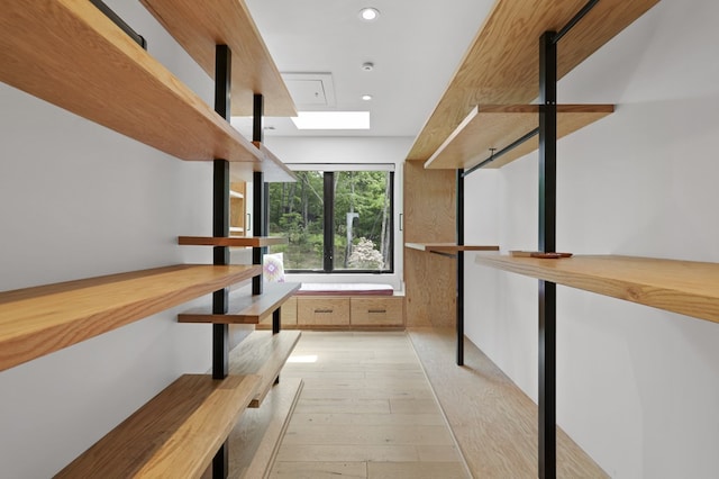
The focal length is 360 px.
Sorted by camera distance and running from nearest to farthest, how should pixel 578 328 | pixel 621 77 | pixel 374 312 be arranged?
pixel 621 77
pixel 578 328
pixel 374 312

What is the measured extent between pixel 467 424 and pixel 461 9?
2.31 metres

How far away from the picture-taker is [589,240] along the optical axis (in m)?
1.53

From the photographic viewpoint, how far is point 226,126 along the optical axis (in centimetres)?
112

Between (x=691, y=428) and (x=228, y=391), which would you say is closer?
(x=691, y=428)

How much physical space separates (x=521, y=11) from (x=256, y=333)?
229 centimetres

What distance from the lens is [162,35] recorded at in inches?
54.7

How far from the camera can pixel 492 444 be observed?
67.1 inches

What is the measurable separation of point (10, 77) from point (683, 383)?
1882 millimetres

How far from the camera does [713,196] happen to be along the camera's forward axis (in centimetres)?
99

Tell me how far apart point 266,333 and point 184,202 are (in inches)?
47.4

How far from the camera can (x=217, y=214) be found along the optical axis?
4.76 feet

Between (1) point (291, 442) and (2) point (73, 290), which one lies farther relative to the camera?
(1) point (291, 442)

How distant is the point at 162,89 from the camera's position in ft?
2.58

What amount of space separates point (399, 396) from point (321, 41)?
7.96 feet

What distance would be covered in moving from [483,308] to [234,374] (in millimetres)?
2174

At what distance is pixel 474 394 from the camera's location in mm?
2250

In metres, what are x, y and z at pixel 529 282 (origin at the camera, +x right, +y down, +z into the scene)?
(1.01, 0.26, 2.13)

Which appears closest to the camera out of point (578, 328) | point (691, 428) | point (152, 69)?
point (152, 69)

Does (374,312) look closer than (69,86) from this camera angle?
No

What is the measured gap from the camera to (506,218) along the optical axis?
2547mm

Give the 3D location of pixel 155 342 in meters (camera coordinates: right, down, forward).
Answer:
(-0.78, 0.39, 1.36)

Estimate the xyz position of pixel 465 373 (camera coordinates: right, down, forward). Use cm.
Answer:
(77, 97, 259)
